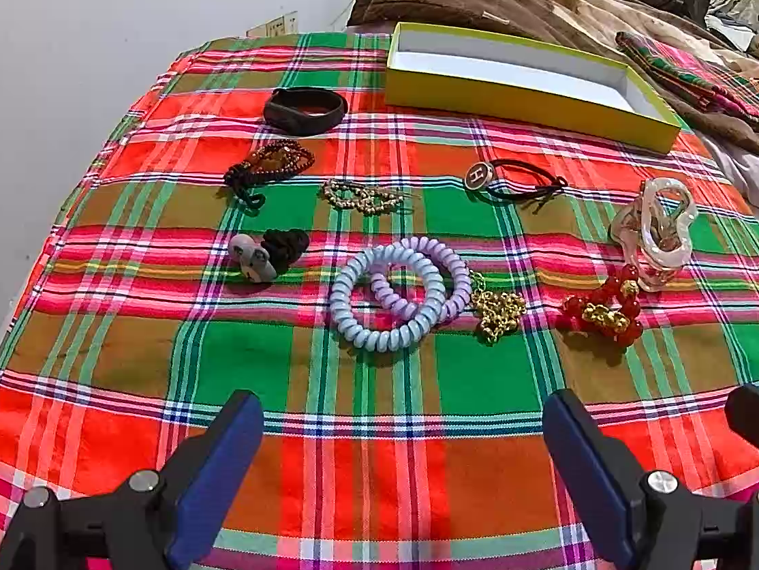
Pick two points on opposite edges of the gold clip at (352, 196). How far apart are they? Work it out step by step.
Real size ≈ 5.1 cm
Edges: (320, 190), (402, 206)
Apparent size = √((402 - 320)² + (206 - 190)²) = 84 px
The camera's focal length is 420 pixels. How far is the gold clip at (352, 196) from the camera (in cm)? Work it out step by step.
Depth = focal length · real size / apparent size = 420 · 5.1 / 84 = 25.5 cm
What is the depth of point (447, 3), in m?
0.52
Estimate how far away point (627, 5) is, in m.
1.26
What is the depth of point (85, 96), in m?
0.64
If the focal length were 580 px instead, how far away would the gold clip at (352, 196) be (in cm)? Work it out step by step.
Depth = focal length · real size / apparent size = 580 · 5.1 / 84 = 35.2 cm
